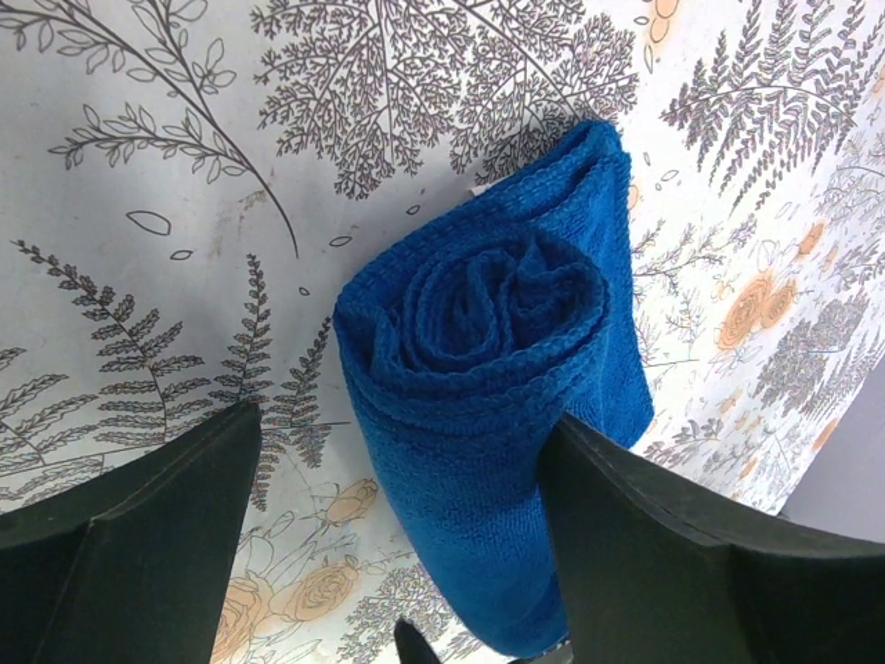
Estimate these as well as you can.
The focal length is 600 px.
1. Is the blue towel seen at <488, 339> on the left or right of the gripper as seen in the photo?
right
